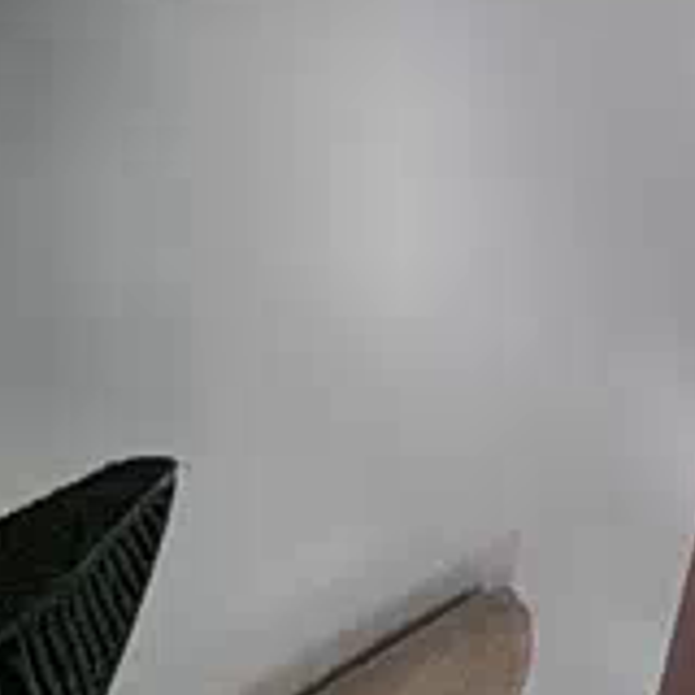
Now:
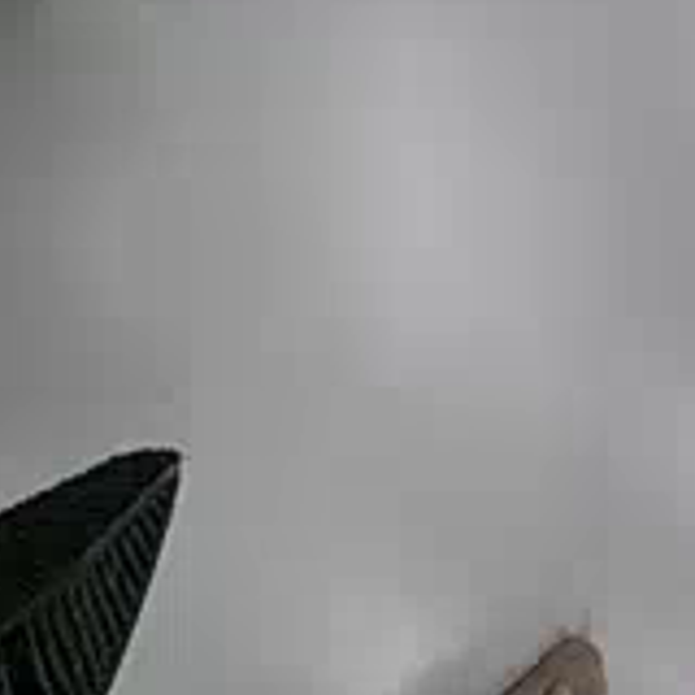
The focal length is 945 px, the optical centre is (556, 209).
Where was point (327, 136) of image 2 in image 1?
[107, 147]
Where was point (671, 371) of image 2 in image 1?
[584, 389]
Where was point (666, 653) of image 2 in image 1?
[602, 674]
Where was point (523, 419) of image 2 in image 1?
[404, 448]
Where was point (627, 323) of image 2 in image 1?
[526, 341]
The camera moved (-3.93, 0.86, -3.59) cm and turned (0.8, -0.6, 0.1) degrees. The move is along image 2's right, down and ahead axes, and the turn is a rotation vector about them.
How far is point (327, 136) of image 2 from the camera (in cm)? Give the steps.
Same point in image 1: (107, 147)
Lens distortion: small
With the camera's turn undone = (107, 147) rotated by (-0.8, 0.6, -0.1) degrees = (119, 161)
Shift in x = 119 − 327 = -208 px
Pixels from centre = 119 − 556 = -437 px
Depth = (focal length × move right − pixels from centre × move ahead) ÷ shift = (945 × (-3.93) − (-437) × (-3.59)) ÷ (-208) = (-3713.85 − 1568.83) ÷ (-208) = -5282.68 ÷ (-208) = 25.4 cm
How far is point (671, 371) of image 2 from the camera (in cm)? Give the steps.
Same point in image 1: (584, 389)
Lens distortion: small
With the camera's turn undone = (584, 389) rotated by (-0.8, 0.6, -0.1) degrees = (594, 403)
Shift in x = 594 − 671 = -77 px
Pixels from centre = 594 − 556 = 38 px
Depth = (focal length × move right − pixels from centre × move ahead) ÷ shift = (945 × (-3.93) − 38 × (-3.59)) ÷ (-77) = (-3713.85 − (-136.42)) ÷ (-77) = -3577.43 ÷ (-77) = 46.5 cm
